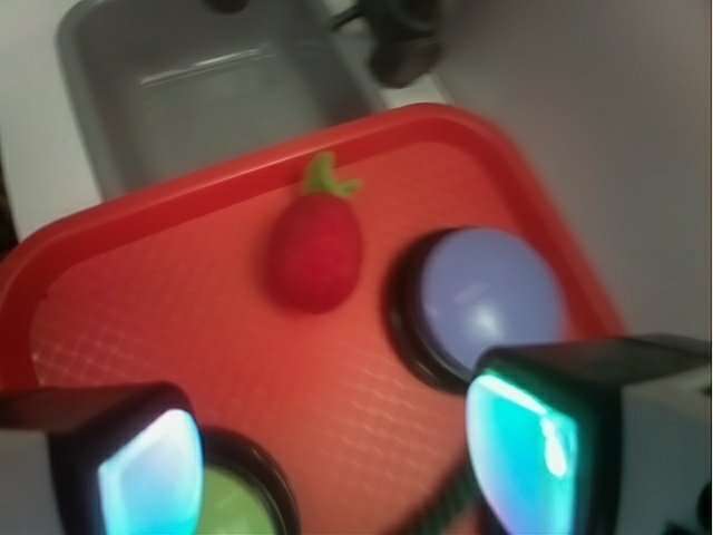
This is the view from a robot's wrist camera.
Input: depth check: the light green button near (x=241, y=507) beyond the surface at (x=513, y=23)?
Output: No.
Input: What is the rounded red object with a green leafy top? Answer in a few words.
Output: A toy strawberry
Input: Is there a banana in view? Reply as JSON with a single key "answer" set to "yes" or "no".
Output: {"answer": "no"}
Input: Guess how far the purple button near (x=489, y=299) is from the lens. Roughly is fine.
Output: Around 6 inches.
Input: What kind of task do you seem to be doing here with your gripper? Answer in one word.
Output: Grasping
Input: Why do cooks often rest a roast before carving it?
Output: Resting lets the juices settle back into the meat so that less runs out when it is cut.
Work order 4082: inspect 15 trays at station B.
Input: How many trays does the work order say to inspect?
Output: The work order says to inspect 15 trays.
Input: Straight-line distance, the light green button near (x=241, y=507) to the grey bin near (x=212, y=85)? Roughly is fine.
Output: Around 11 inches.
